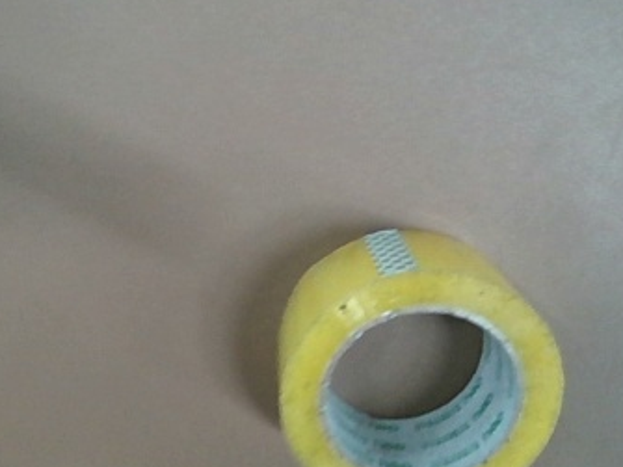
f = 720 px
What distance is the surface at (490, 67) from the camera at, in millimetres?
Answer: Roughly 294 mm.
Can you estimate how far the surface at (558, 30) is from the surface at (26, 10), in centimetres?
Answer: I get 20.8 cm.
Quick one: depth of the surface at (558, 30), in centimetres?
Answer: Estimated at 29.1 cm.
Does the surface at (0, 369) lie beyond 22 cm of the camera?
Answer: Yes.
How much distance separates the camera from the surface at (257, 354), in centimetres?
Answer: Roughly 32.5 cm from the viewpoint.
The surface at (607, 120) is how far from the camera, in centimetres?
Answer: It's 30.3 cm away.
